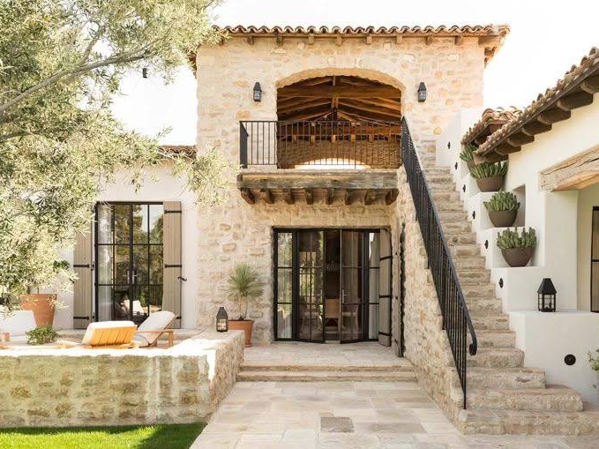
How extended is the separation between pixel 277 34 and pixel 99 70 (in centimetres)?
467

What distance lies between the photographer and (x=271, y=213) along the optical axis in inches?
364

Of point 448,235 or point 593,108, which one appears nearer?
point 593,108

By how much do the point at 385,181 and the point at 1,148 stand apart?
5.68m

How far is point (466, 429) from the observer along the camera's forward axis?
460cm

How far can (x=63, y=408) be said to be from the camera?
506 cm

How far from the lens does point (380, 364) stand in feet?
23.9

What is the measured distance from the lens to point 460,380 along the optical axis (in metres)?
4.97

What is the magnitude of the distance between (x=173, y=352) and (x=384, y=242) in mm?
5044

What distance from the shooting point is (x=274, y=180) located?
8297 millimetres

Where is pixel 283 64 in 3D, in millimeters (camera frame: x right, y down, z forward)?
(-293, -2942, 9227)

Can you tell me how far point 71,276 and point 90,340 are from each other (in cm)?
235

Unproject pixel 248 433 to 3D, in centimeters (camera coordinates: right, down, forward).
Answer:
(-49, 198, 475)

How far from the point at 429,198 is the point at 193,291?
5060 mm

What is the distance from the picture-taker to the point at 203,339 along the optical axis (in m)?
6.27

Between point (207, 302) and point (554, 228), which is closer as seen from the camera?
point (554, 228)

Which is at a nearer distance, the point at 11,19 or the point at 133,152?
the point at 11,19

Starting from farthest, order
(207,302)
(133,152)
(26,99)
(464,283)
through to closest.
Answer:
1. (207,302)
2. (464,283)
3. (133,152)
4. (26,99)

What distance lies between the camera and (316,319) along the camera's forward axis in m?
9.41

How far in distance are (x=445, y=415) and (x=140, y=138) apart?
13.9ft

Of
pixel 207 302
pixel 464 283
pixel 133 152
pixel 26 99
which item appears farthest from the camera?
pixel 207 302

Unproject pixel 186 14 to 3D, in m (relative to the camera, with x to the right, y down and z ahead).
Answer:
(-1.07, -1.99, 4.75)

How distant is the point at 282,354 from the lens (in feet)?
26.3
